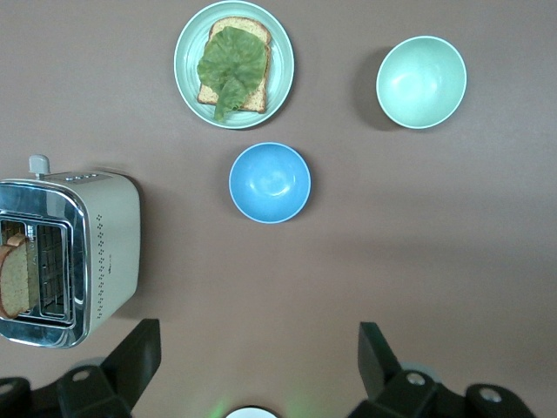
<question>Can you estimate how wide the blue bowl at pixel (270, 180) actually is? (in millimeters)</question>
<answer>around 137 mm</answer>
<question>For this image, determine the depth of the blue bowl at pixel (270, 180). (in millimeters)</question>
<answer>around 604 mm</answer>
<question>Width across the green bowl at pixel (422, 73), please. (in millimeters)</question>
<answer>around 133 mm</answer>
<question>Need depth of the green bowl at pixel (422, 73) from the camera. (in millimeters)</question>
<answer>around 548 mm</answer>
